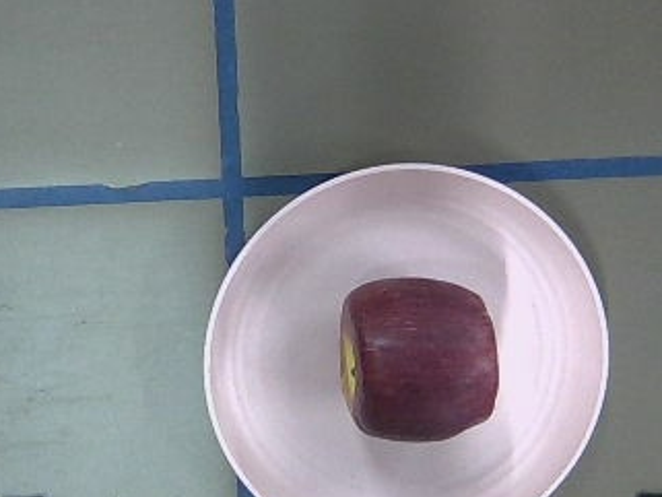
**Estimate the camera's range to the surface at (x=467, y=128). Measure in millimeters. Leave out the unit.**
481

**depth from camera for the surface at (x=584, y=54)
Measure in millimeters. Leave out the unit.**
481

**What distance is the surface at (x=213, y=262) from the camera at (millimeters)? Leave out the unit.**
480

**Tell me how far into the scene the surface at (x=71, y=438) sits, measured from the camera. Measure in millimeters. Leave out the unit.**
486

**What depth would a depth sensor at the camera report for the surface at (x=347, y=405) (millimeters)? Leave out the unit.**
461

**Does the surface at (x=349, y=355) fall at a range of less than 200 mm from the camera? Answer yes or no.**
No

**If you stretched a string from the surface at (x=71, y=438) straight to the surface at (x=213, y=262), how long would it be (millimeters)? Leave out the unit.**
118

**Is the surface at (x=586, y=415) at less than 800 mm from the camera? Answer yes or no.**
Yes

